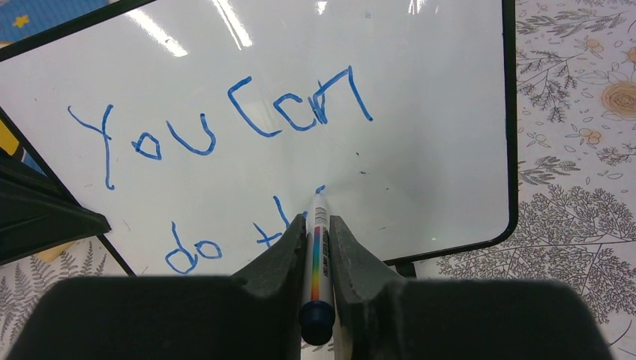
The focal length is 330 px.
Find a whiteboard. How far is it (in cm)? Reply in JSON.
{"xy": [206, 106], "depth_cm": 19.3}
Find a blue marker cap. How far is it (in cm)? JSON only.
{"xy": [316, 316], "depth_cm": 8.4}
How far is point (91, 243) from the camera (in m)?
0.343
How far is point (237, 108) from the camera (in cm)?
19.3
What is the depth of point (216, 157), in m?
0.211
